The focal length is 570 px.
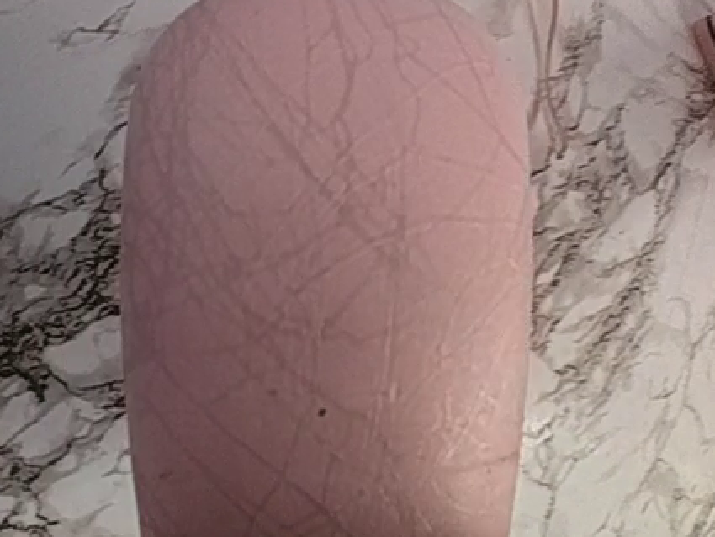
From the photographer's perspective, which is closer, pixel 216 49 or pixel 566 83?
pixel 216 49

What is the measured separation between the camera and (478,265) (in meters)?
0.08

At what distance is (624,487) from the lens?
0.28m

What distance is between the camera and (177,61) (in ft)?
0.24

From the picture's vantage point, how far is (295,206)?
0.07 metres

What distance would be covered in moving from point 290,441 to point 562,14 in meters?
0.33

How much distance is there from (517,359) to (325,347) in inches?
1.18

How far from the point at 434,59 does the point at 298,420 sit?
5.3 cm

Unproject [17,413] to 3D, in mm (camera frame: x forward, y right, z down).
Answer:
(172, -120, 51)

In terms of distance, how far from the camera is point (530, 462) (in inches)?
10.15

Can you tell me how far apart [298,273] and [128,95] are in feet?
0.55

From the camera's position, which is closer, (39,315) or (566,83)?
(39,315)

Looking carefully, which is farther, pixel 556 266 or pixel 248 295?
pixel 556 266

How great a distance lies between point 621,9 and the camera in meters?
0.34

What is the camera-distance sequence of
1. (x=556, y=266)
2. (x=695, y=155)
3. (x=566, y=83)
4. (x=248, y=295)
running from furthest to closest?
(x=695, y=155) → (x=566, y=83) → (x=556, y=266) → (x=248, y=295)

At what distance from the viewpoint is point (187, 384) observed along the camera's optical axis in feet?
0.24

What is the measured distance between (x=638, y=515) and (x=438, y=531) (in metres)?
0.28

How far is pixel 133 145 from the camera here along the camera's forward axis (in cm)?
7.5

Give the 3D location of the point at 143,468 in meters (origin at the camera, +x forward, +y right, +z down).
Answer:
(0.075, -0.031, 0.029)

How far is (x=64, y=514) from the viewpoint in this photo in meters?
0.17

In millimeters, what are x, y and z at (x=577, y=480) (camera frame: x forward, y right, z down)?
(269, 117, 109)

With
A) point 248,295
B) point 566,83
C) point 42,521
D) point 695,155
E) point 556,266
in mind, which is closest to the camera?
point 248,295
